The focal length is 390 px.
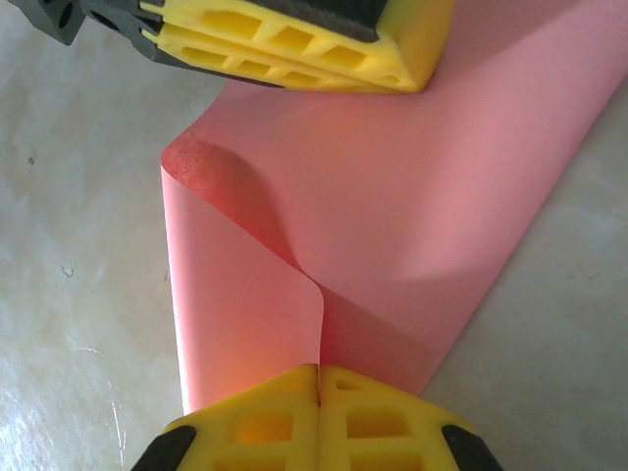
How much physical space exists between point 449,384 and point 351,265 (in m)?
0.04

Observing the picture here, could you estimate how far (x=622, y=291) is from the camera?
7.6 cm

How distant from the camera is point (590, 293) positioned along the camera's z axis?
7.8cm

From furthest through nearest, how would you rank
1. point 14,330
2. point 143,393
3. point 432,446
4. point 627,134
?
point 14,330 > point 143,393 > point 627,134 > point 432,446

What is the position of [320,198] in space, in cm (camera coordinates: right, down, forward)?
(0.2, -1.1, 10.2)

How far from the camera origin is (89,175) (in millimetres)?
145

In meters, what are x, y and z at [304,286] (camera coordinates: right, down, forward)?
(-0.002, 0.012, 0.101)

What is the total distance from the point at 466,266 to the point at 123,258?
109 mm

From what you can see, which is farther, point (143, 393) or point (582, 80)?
point (143, 393)

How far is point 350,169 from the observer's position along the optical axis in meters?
0.10

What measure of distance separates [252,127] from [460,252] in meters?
0.07

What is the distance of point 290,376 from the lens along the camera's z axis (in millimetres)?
83

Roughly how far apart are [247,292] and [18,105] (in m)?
0.15

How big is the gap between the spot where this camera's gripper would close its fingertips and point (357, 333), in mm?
16

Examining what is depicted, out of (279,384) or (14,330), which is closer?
(279,384)

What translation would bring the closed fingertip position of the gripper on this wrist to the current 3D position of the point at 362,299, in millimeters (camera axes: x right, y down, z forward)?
(11, -21, 1)

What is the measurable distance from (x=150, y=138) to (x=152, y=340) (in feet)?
0.23

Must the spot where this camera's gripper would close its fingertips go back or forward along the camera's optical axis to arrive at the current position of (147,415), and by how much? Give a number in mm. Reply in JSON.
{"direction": "forward", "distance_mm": 24}

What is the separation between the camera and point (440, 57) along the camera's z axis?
9.4cm

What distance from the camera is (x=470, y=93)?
0.301 feet

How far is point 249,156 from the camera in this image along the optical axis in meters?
0.11

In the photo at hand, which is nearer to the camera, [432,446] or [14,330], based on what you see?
[432,446]

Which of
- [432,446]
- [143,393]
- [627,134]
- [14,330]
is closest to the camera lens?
[432,446]

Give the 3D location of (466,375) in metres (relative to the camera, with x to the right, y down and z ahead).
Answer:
(0.034, 0.030, 0.084)

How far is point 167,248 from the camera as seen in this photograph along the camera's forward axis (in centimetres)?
12.4

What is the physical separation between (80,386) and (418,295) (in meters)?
0.12

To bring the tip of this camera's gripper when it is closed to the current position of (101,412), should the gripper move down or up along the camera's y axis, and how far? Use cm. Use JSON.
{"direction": "down", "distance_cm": 2.1}
